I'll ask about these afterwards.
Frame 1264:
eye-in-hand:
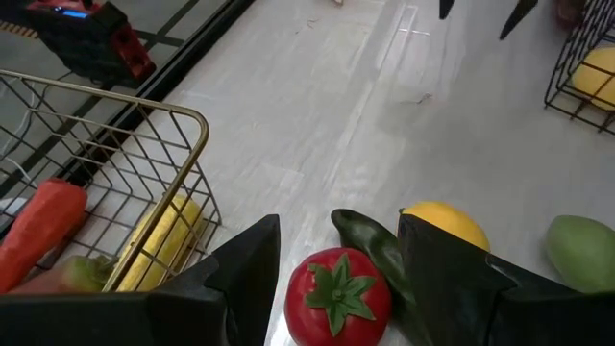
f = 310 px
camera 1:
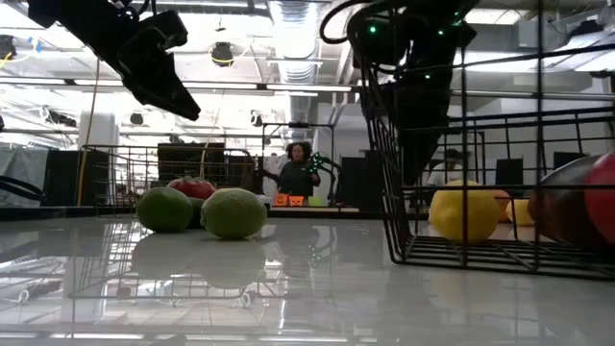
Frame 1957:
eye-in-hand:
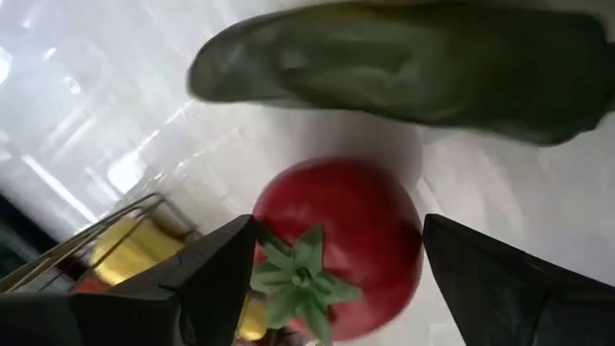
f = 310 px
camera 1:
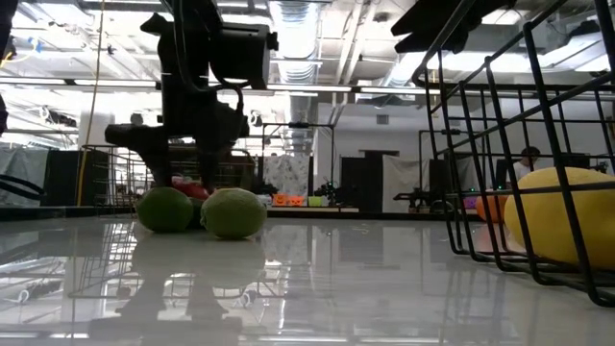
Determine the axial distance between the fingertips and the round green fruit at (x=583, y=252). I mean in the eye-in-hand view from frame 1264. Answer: Something like 0.085m.
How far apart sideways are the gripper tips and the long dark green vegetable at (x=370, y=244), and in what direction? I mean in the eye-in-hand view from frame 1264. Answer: Around 0.034m to the right.
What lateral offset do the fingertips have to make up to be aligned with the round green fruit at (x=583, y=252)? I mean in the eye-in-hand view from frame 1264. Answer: Estimate: 0.177m to the right.
